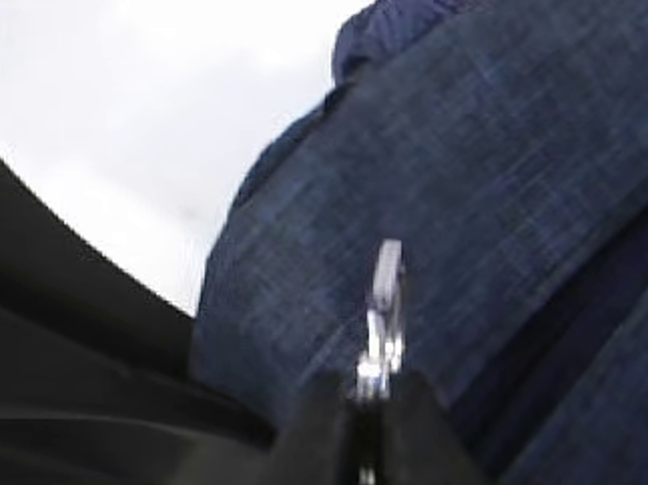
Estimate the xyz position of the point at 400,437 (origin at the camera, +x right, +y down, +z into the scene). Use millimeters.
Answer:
(8, 19, 98)

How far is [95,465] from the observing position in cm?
16.3

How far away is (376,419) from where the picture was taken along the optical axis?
0.338ft

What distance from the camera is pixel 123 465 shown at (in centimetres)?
16.2

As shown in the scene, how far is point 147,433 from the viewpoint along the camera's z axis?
0.157 meters

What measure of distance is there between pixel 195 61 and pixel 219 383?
0.346 metres

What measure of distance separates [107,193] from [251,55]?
10.0 cm

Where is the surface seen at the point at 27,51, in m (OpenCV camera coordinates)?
(-0.152, -0.098, 0.514)

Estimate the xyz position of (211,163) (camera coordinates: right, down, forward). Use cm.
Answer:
(-5.0, -3.5, 44.1)

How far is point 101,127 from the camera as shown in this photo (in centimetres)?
46.8

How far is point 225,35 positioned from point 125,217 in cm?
11.8

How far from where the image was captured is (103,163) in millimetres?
454

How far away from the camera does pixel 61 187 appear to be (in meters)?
0.449

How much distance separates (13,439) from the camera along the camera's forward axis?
0.536ft

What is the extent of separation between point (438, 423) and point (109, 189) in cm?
36.0

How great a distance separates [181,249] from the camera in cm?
41.4

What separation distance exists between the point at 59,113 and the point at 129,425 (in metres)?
0.350
